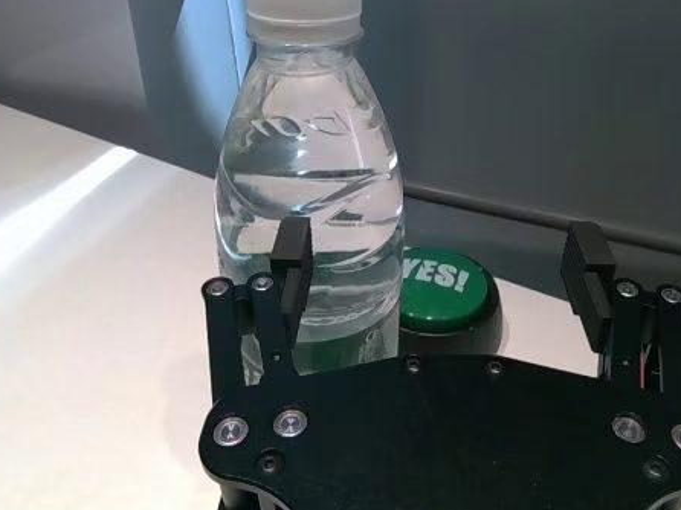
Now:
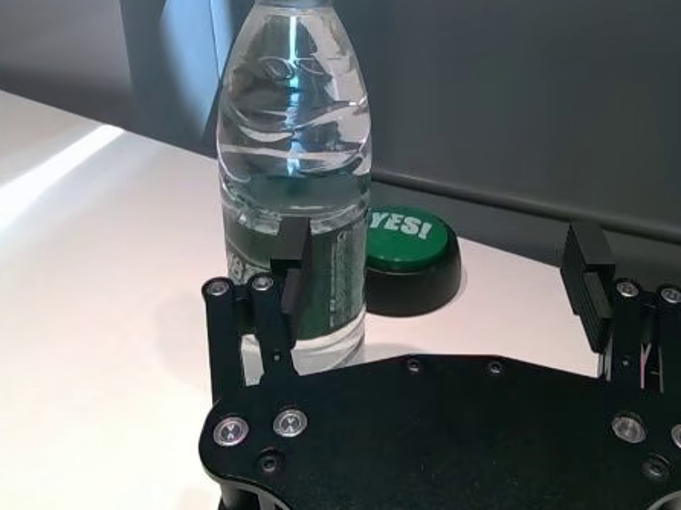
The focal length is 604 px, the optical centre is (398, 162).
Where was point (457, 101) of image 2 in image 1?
[488, 107]
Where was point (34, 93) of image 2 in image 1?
[47, 109]
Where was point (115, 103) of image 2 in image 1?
[129, 119]
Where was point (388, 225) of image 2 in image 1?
[420, 275]
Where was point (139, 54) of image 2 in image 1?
[153, 68]
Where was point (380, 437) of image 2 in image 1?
on the gripper
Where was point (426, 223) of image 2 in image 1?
[463, 271]
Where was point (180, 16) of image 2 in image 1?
[196, 26]
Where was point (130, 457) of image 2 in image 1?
out of view
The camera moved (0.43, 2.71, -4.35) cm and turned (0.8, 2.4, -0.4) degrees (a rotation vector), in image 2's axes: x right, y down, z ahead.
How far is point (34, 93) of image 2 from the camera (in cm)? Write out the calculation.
Same point in image 1: (47, 109)
Lens distortion: small
Without the rotation = (47, 109) rotated by (-0.8, -2.4, 0.4) degrees = (13, 114)
Disparity in x = 13 − 34 = -21 px
Pixels from centre = 13 − 398 = -385 px
Depth = (focal length × move right − pixels from centre × move ahead) ÷ disparity = (604 × 0.43 − (-385) × (-4.35)) ÷ (-21) = (259.72 − 1674.75) ÷ (-21) = -1415.03 ÷ (-21) = 67.4 cm
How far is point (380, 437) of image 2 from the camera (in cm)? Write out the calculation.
Same point in image 1: it moves with the camera, so can't triangulate
Estimated depth ≈ 10.0 cm
